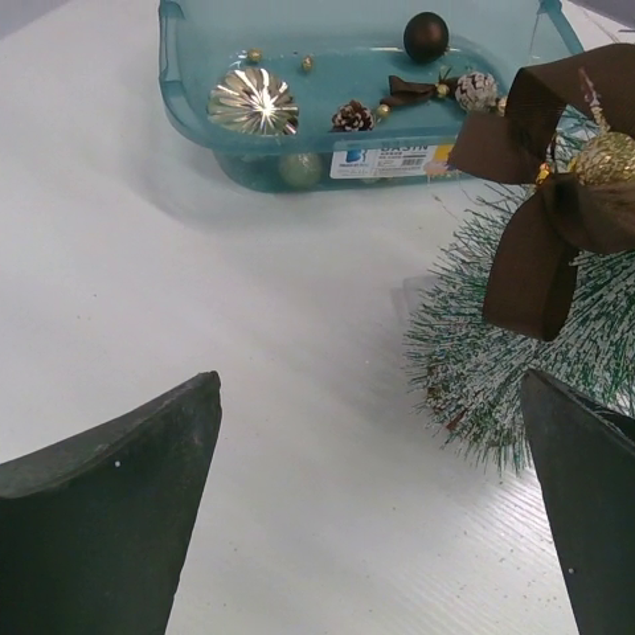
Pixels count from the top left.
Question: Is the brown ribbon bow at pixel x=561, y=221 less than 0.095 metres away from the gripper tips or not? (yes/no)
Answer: Yes

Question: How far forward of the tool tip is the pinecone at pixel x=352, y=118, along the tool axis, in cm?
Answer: About 35.2 centimetres

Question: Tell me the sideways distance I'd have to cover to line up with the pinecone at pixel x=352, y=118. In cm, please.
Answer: 1.8 centimetres to the left

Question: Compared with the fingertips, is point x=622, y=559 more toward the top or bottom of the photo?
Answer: Bottom

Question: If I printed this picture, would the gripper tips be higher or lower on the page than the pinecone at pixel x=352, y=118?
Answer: Lower

